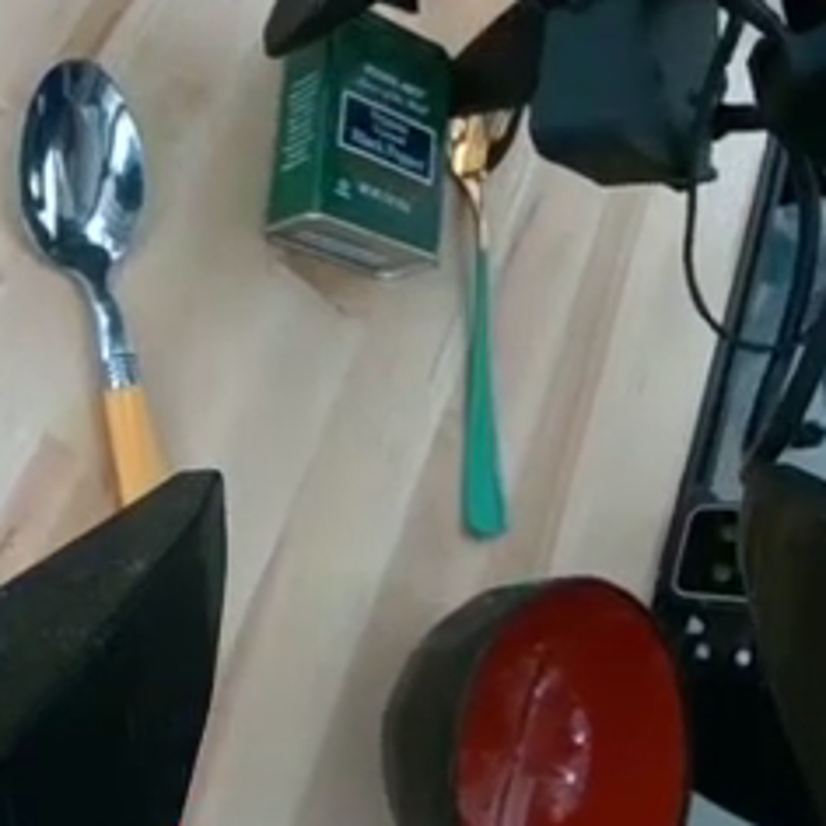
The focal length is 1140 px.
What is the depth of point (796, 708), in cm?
9.5
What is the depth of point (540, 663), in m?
0.396
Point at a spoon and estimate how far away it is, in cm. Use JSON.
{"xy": [82, 176], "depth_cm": 33.0}
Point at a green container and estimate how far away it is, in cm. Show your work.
Pixel: (355, 201)
Edge pixels: (276, 133), (443, 153)
Size in the image = sqrt((443 - 276)^2 + (153 - 133)^2) = 168 px
True size ≈ 6.0 cm
Depth = focal length * true size / size in the image = 1140 * 6.0 / 168 = 40.7 cm
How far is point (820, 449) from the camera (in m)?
2.054
